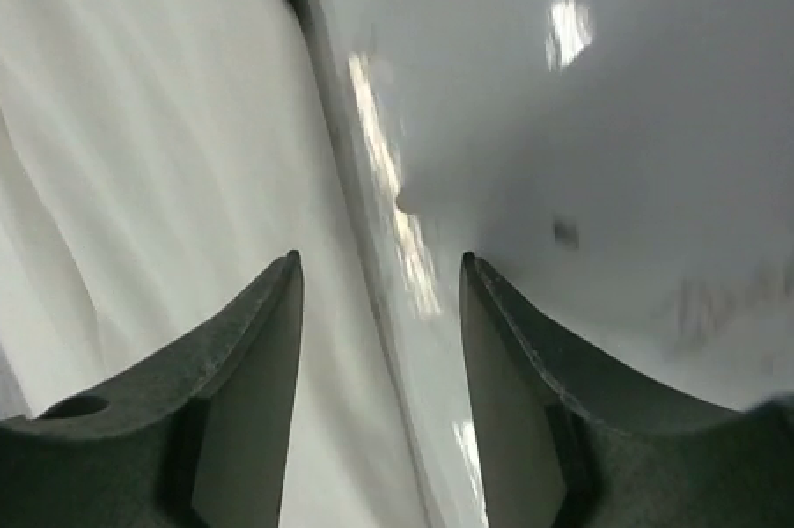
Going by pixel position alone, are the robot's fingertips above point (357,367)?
Yes.
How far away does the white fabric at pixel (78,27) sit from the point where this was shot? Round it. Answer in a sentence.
The white fabric sits about 8 inches away.
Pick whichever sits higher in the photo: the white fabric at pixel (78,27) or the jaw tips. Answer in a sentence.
The white fabric at pixel (78,27) is higher in the photo.
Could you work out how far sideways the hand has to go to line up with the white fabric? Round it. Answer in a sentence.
My estimate is 3 inches left.
